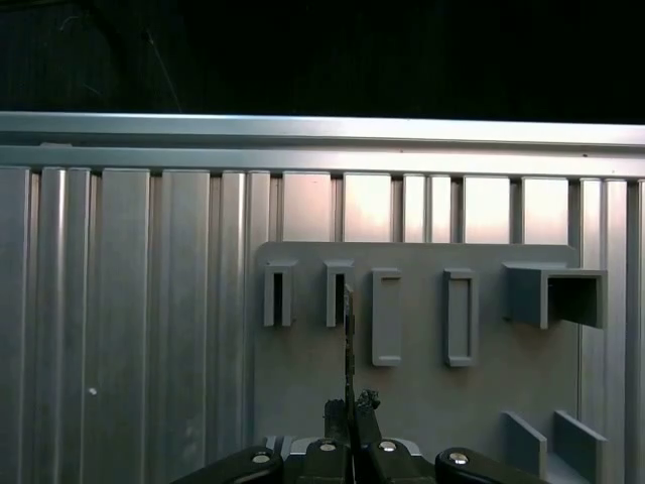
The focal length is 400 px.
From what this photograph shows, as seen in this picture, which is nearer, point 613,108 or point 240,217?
point 240,217

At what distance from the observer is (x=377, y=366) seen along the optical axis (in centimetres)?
25.3

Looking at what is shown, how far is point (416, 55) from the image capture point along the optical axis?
93.8cm

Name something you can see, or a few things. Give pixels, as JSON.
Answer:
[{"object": "ram", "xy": [349, 338]}]

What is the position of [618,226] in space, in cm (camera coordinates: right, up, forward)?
(19.9, 1.4, 26.4)

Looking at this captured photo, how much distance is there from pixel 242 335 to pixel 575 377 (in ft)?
0.714

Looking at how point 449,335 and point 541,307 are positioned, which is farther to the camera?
point 449,335

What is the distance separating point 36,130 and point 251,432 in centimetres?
24.1

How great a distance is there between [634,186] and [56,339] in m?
0.396

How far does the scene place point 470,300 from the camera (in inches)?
9.64

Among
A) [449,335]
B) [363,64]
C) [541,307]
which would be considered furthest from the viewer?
[363,64]

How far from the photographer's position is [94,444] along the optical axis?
257 millimetres

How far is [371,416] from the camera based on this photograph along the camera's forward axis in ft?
0.477

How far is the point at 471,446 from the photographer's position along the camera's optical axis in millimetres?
255

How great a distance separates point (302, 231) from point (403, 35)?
2.839ft

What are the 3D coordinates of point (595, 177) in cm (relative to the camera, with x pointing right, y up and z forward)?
(18.4, 4.7, 26.5)

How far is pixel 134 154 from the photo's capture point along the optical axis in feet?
0.846

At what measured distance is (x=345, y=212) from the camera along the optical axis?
26.0 centimetres
